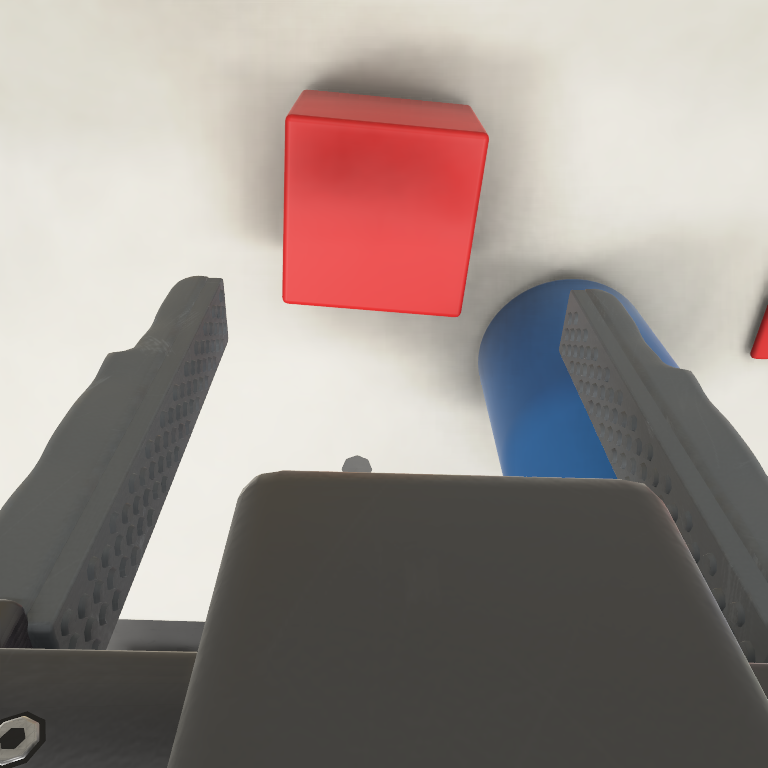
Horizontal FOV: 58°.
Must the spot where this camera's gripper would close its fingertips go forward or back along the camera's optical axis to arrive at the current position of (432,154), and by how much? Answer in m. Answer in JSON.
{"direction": "forward", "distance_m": 0.038}

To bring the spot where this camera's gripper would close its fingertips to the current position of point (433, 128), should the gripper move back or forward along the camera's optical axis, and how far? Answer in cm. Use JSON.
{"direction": "forward", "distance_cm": 3.5}

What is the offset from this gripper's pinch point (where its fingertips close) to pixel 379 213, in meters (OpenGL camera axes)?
(-0.004, 0.036, -0.047)

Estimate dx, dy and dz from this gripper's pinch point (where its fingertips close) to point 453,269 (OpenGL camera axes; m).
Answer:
(0.019, 0.020, -0.056)

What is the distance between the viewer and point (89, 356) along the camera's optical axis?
29.7 cm

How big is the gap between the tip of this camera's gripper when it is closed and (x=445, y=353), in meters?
0.131

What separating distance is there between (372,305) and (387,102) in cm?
6.8

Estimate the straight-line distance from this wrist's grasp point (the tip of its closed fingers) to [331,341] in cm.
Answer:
12.8

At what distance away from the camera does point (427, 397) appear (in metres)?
0.308

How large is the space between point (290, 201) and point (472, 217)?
0.056m

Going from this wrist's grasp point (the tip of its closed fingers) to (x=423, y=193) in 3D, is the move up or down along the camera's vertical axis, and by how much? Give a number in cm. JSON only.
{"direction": "up", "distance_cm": 4.1}

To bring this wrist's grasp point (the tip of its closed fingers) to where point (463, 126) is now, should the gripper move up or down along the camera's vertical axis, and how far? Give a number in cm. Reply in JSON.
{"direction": "up", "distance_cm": 6.0}

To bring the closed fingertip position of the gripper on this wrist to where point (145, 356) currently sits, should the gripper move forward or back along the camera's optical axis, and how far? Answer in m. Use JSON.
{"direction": "back", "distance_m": 0.041}

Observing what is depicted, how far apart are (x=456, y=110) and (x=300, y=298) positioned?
0.267ft

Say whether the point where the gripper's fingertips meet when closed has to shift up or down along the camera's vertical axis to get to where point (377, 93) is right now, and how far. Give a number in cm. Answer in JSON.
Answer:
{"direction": "up", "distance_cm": 8.5}

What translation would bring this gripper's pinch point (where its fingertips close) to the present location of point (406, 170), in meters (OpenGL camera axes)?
(0.004, 0.047, -0.040)

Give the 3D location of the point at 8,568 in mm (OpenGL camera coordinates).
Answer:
(-45, -22, -83)

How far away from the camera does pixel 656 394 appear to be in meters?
0.123

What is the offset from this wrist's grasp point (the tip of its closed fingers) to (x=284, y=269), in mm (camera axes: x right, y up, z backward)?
(-35, 20, -57)

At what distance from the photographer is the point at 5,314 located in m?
0.287
